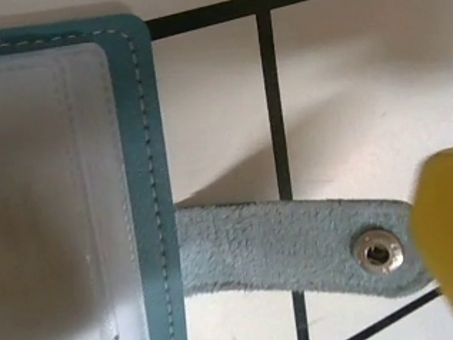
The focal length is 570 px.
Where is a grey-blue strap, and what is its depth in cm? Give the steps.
Pixel: (285, 247)
Edge pixels: (304, 200), (304, 290)
Span in pixels = 290 - 200 = 90 px
Real span ~ 2.0 cm
Depth = focal length * real span / span in pixels = 570 * 2.0 / 90 = 12.7 cm
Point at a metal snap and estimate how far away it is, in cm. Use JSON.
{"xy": [377, 250], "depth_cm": 11.0}
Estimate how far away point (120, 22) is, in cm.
10.6
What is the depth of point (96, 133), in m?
0.106
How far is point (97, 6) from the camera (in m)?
0.104
